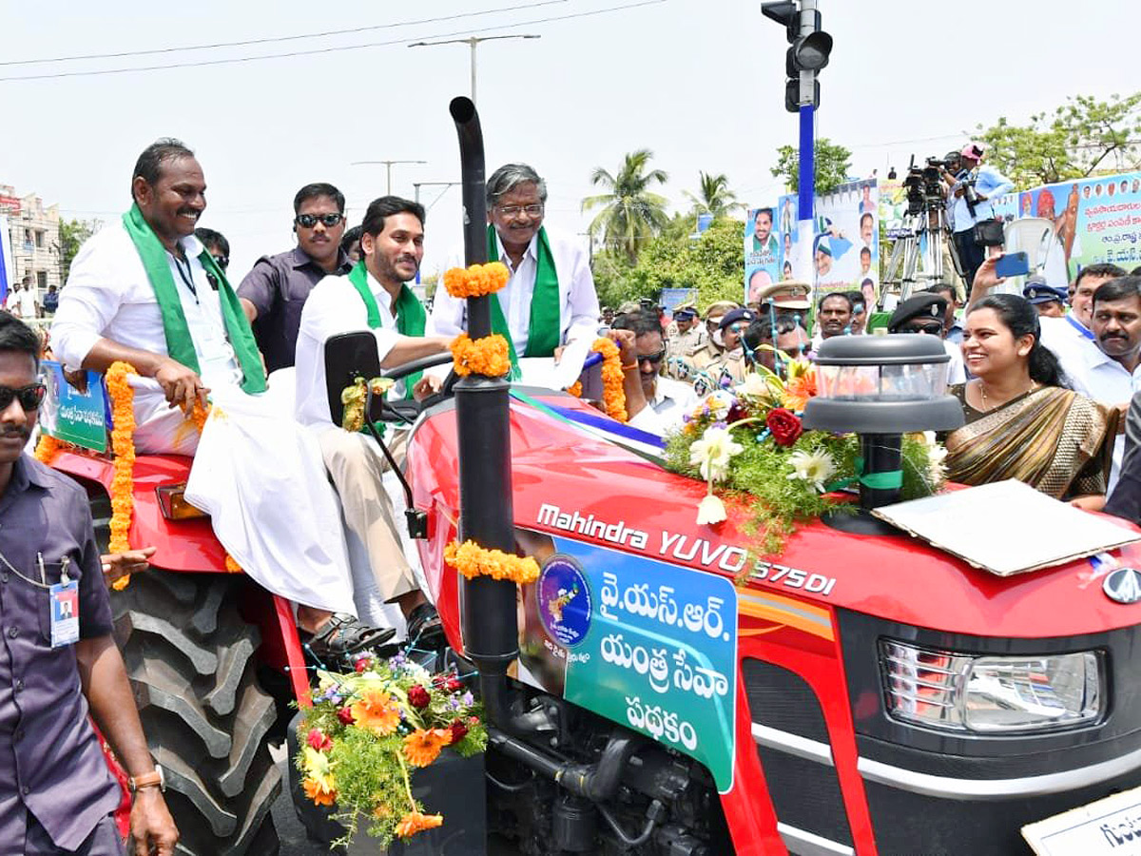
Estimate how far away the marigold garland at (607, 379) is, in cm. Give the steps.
Edge pixels: (610, 338), (577, 397)
True size ≈ 25.5 cm
Size in pixels = √((610 − 577)² + (397 − 338)²) = 68 px
Focal length ≈ 1060 px
Distance = focal length × true size ÷ size in pixels = 1060 × 25.5 ÷ 68 = 397.5 cm
